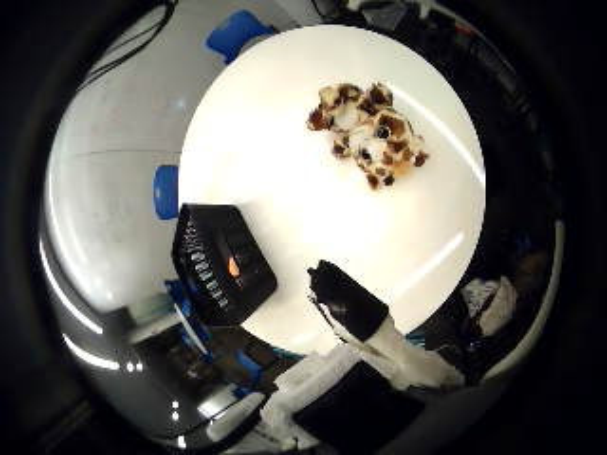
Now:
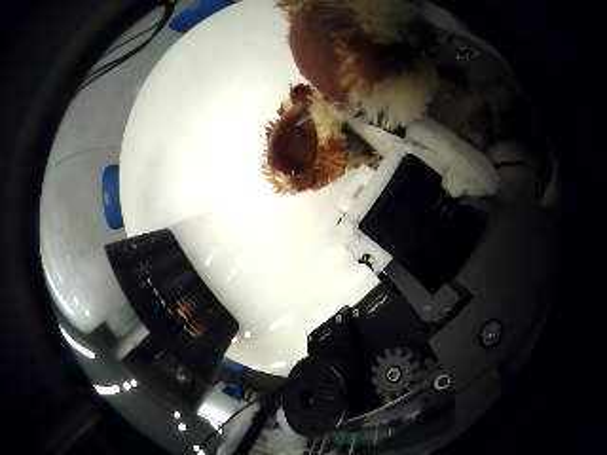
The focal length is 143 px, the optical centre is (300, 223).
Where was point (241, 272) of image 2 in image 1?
[292, 229]
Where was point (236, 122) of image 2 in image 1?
[296, 134]
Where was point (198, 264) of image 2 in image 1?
[256, 229]
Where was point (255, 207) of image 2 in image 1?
[307, 182]
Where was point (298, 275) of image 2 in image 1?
[332, 227]
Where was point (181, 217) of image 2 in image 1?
[249, 195]
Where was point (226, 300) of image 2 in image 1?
[273, 258]
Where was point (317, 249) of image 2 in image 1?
[344, 206]
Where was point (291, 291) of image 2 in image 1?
[326, 240]
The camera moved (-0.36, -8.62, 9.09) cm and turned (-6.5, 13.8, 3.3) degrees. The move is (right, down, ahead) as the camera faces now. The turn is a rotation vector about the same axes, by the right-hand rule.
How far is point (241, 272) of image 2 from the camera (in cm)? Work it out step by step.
In image 1: (292, 229)
Lens distortion: small
Without the rotation = (292, 229) rotated by (6.5, -13.8, -3.3) degrees = (256, 214)
Shift in y = 214 - 272 = -58 px
Pixels from centre = 214 - 223 = -9 px
Depth = (focal length * move down - pixels from centre * move ahead) / shift = (143 * (-8.62) - (-9) * 9.09) / (-58) = (-1232.66 - (-81.81)) / (-58) = -1150.85 / (-58) = 19.8 cm
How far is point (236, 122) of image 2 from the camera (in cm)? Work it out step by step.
In image 1: (296, 134)
Lens distortion: too large to triangulate
Depth ~ 13.5 cm
